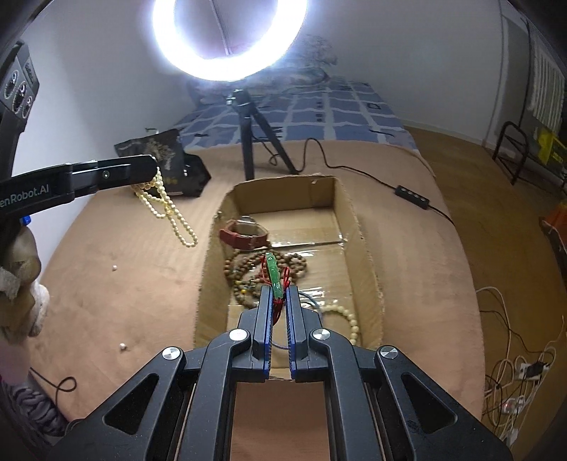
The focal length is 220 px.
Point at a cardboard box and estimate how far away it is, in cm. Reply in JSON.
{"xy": [298, 209], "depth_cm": 35.8}
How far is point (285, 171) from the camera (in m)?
0.446
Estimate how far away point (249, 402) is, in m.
0.186
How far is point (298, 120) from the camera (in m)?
0.664
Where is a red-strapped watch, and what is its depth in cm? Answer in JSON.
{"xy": [248, 237], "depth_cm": 26.9}
